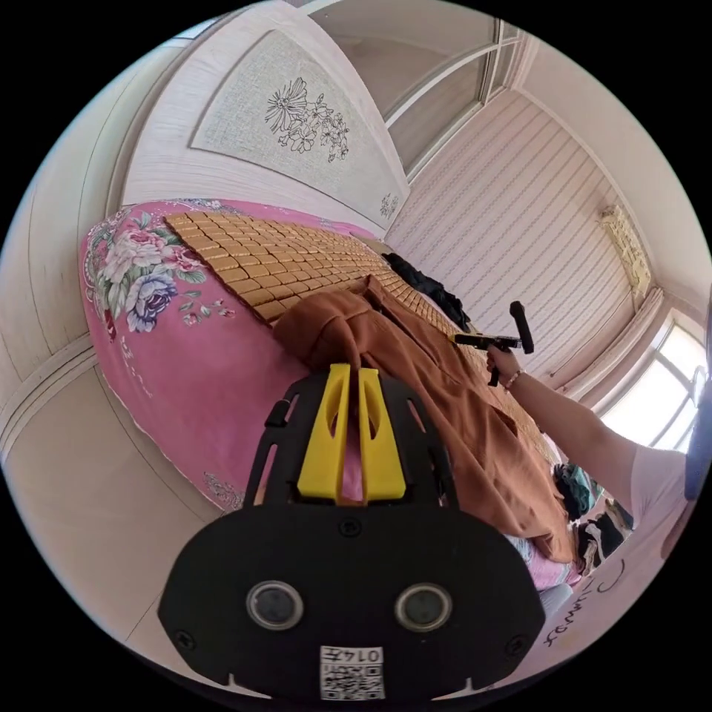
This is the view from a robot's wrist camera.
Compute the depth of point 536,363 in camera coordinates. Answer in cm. 173.2 centimeters
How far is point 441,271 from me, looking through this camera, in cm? 172.7 centimeters
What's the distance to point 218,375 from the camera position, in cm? 13.6 centimeters
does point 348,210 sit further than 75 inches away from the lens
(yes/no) no
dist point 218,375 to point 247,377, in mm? 23 millimeters
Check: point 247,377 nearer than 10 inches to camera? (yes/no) yes
